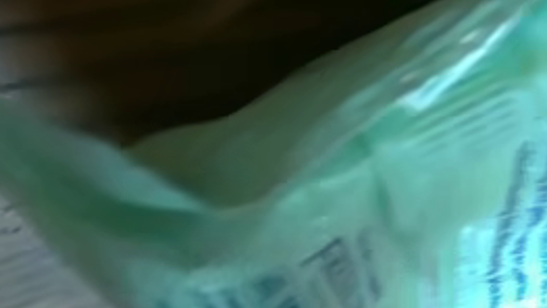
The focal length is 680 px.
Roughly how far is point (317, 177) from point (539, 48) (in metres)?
0.03

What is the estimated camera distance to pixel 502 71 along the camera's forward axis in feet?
0.23

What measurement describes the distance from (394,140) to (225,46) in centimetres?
2.1

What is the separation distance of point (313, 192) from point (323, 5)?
2.0cm

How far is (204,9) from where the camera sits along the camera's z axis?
0.07 meters

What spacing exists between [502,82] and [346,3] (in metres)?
0.02

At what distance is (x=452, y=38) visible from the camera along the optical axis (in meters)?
0.07

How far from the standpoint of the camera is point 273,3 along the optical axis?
0.236ft

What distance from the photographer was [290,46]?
0.08m

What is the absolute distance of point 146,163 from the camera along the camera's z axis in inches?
3.10

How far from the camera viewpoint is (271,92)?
0.08 metres

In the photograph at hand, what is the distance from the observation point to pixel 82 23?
67 mm

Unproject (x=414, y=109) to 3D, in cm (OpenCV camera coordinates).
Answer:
(1.4, -0.4, 7.0)

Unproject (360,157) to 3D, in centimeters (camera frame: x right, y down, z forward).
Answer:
(0.9, 0.0, 7.2)

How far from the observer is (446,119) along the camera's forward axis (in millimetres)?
71

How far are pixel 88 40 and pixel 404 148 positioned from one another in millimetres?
34

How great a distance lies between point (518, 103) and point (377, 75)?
0.050 ft

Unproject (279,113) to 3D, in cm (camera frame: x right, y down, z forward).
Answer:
(0.1, -0.4, 7.3)
